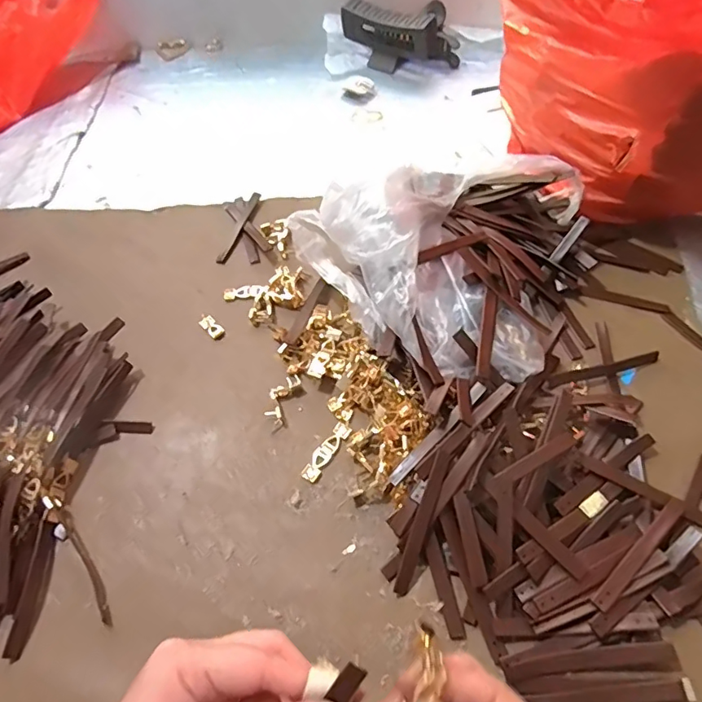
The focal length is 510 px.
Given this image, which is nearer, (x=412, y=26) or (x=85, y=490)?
(x=85, y=490)

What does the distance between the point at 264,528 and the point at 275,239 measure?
27.7 centimetres

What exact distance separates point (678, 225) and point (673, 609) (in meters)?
0.352

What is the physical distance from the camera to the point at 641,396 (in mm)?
398

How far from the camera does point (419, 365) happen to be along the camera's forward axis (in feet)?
1.207

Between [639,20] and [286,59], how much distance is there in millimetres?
470

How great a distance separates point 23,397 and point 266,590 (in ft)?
0.779

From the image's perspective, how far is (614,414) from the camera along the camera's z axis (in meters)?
0.373

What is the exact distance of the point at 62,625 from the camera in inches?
13.17

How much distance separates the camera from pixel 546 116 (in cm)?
47.0

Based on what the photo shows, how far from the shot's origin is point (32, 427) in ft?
1.254

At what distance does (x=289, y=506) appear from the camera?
368mm

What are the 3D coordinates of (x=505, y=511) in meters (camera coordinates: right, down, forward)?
(0.099, 0.102, 0.326)

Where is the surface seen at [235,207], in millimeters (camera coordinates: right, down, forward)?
(-122, -152, 540)

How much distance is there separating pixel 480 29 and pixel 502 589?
2.275 ft

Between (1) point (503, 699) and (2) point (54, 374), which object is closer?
(1) point (503, 699)

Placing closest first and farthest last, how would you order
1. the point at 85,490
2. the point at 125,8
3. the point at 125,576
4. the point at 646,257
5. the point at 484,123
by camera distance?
the point at 125,576 < the point at 85,490 < the point at 646,257 < the point at 484,123 < the point at 125,8

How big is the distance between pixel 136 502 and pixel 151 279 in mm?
220

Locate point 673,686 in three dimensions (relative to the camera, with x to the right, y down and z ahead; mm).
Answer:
(185, 192, 291)

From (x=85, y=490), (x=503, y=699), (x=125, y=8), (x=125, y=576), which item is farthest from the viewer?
(x=125, y=8)

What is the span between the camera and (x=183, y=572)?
0.348 m

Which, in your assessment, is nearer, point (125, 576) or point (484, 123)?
point (125, 576)

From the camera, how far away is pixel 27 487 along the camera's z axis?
36.1 cm
